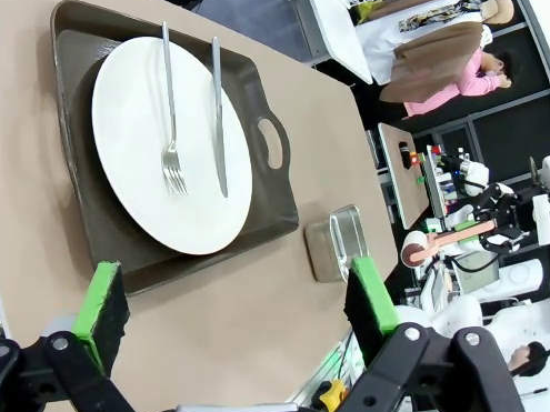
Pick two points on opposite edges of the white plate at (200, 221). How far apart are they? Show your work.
Actual size ≈ 25.0 cm
Opposite edges: (121, 44), (223, 248)
Apparent size = sqrt((223 - 121)^2 + (248 - 44)^2) = 228 px
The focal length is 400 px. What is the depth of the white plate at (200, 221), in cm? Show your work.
Distance from the camera = focal length * actual size / apparent size = 400 * 25.0 / 228 = 43.9 cm
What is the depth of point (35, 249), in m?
0.294
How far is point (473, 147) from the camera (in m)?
3.946
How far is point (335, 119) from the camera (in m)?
1.014
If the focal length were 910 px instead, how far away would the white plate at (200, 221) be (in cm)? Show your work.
Distance from the camera = focal length * actual size / apparent size = 910 * 25.0 / 228 = 99.8 cm
